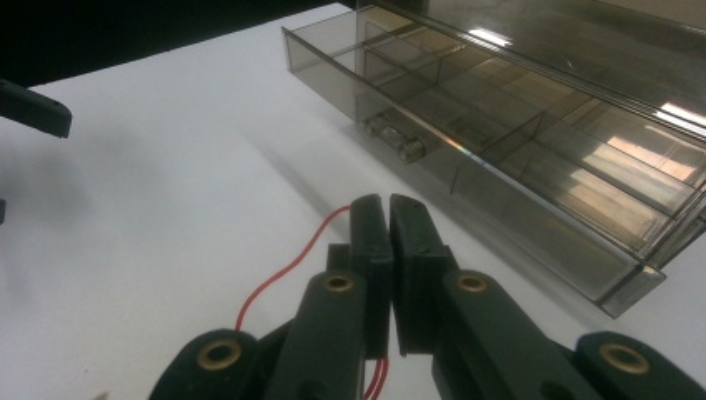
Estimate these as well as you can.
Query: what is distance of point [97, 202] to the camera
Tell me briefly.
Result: 26.4 cm or so.
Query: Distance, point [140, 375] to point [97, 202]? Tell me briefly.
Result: About 14.3 cm apart.
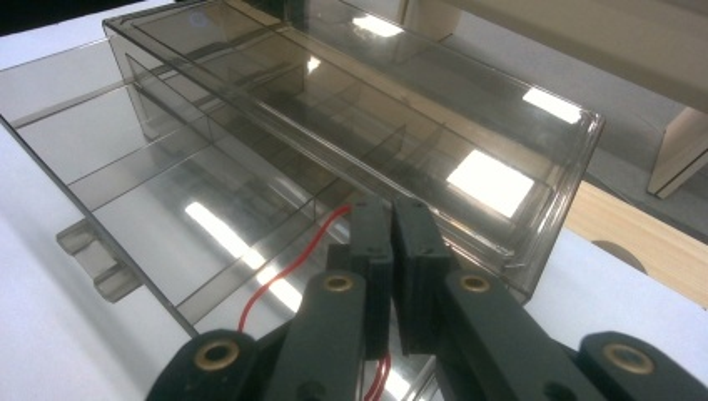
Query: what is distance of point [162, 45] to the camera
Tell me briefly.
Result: 17.8 cm or so.
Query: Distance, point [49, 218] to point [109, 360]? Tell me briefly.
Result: About 11.0 cm apart.
